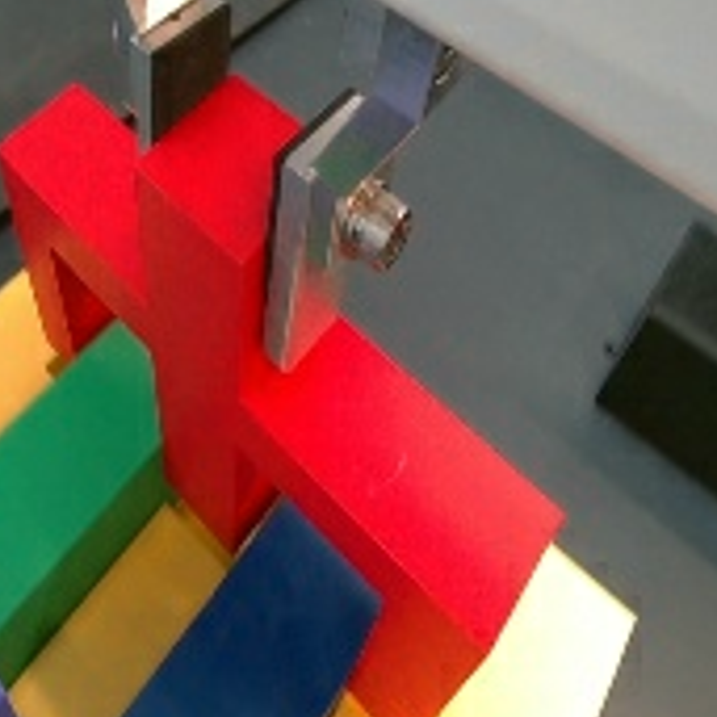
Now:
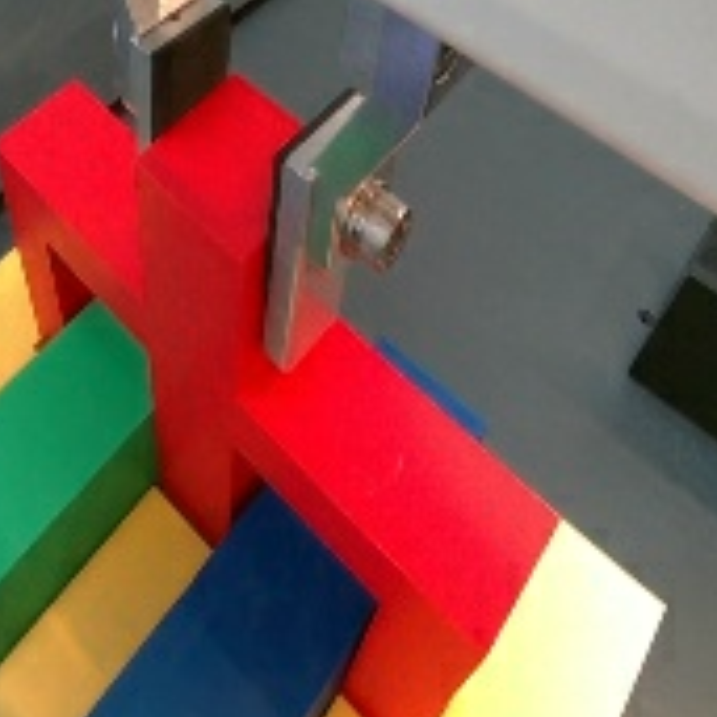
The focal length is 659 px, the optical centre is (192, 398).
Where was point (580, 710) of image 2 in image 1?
[562, 714]
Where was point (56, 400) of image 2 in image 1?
[77, 421]
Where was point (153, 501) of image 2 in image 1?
[166, 514]
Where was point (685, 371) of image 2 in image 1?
[648, 401]
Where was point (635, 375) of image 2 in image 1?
[601, 402]
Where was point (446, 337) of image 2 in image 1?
[429, 364]
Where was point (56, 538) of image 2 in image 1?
[79, 553]
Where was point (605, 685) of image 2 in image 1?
[584, 691]
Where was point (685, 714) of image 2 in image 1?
out of view
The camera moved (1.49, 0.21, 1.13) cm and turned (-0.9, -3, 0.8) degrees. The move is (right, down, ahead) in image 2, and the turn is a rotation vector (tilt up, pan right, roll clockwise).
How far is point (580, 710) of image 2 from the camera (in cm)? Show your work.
Same point in image 1: (562, 714)
Lens distortion: small, but non-square pixels can throw off triangulation
Depth by eye ≈ 17.6 cm
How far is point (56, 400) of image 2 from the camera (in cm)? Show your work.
Same point in image 1: (77, 421)
Lens distortion: small
Without the rotation = (77, 421) rotated by (0.9, 3, -0.8) degrees = (113, 412)
Shift in x = 113 − 56 = 57 px
Pixels from centre = 113 − 192 = -79 px
Depth = (focal length × move right − pixels from centre × move ahead) ÷ shift = (659 × 1.49 − (-79) × 1.13) ÷ 57 = (981.91 − (-89.27)) ÷ 57 = 1071.18 ÷ 57 = 18.8 cm
